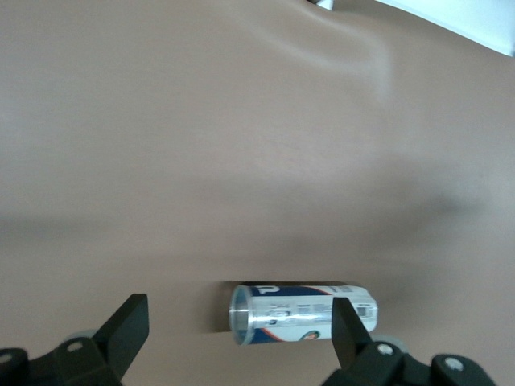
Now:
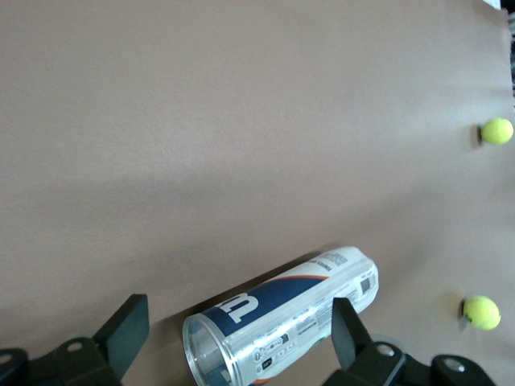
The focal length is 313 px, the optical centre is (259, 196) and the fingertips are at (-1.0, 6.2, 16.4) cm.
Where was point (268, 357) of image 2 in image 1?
[274, 318]
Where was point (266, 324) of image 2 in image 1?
[279, 301]
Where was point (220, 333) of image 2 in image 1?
[250, 296]
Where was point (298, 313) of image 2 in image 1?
[301, 304]
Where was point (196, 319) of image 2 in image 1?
[243, 288]
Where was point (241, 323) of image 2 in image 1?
[264, 294]
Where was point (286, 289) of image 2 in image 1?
[300, 289]
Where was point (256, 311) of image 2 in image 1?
[275, 293]
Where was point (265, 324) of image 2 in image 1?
[278, 301]
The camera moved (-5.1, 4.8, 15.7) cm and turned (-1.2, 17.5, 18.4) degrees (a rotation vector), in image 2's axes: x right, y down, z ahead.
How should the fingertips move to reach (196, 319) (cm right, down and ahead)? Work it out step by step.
Match in image 1: (243, 288)
Lens distortion: small, but there's too little parallax to triangulate reliably
Depth ~ 24.5 cm
Right of the camera = (x - centre x) * depth / focal length = (196 - 259) * 24.5 / 313 = -4.9 cm
Down from the camera = (y - centre y) * depth / focal length = (319 - 196) * 24.5 / 313 = 9.6 cm
From the fingertips = (right, down, depth) - fingertips = (-4.9, 9.6, 24.5) - (-1.0, 6.2, 16.4) = (-3.9, 3.4, 8.1) cm
Would the fingertips close on that exact spot? no
